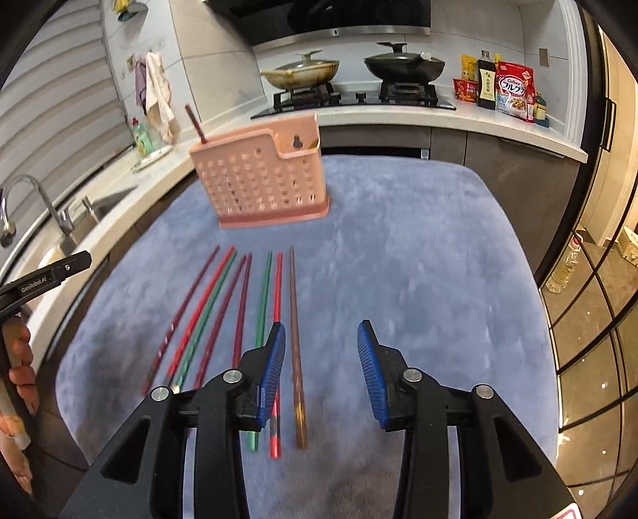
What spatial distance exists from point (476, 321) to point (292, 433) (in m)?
0.205

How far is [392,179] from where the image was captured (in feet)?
1.377

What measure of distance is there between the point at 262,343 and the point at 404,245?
8.07 inches

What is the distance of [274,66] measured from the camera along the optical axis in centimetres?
99.7

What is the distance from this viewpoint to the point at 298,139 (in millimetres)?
329

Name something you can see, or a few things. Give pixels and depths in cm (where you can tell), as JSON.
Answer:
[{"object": "holder", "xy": [266, 176], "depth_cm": 31.7}, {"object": "brown chopstick", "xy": [296, 339], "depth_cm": 23.2}, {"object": "glass door", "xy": [590, 304]}]

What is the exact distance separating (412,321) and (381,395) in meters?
0.172

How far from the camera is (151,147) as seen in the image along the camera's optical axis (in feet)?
2.788

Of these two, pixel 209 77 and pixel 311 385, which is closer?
pixel 311 385

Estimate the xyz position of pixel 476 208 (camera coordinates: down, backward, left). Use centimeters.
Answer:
(-9.7, -33.3, -25.1)

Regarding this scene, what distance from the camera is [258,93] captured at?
3.537 ft

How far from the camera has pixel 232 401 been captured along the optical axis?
67 mm

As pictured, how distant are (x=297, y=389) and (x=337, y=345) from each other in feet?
0.184

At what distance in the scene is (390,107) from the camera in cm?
65.0

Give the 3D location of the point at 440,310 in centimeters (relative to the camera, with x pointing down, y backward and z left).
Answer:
(4.3, -23.0, -12.3)

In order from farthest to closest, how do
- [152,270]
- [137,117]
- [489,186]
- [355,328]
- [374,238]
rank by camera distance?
1. [137,117]
2. [489,186]
3. [152,270]
4. [374,238]
5. [355,328]

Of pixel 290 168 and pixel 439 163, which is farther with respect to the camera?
pixel 439 163

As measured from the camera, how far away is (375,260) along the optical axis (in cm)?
29.0
